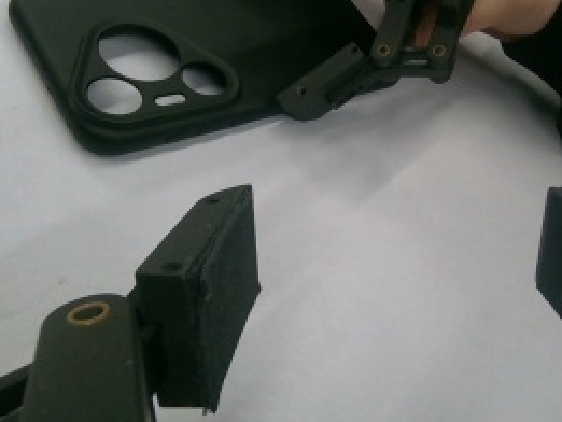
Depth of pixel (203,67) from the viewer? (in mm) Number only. 199
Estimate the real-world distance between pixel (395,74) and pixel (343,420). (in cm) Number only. 13.5
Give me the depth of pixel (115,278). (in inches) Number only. 6.1
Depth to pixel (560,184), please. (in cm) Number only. 25.9
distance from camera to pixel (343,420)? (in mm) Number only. 152
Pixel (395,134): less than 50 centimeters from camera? Yes.
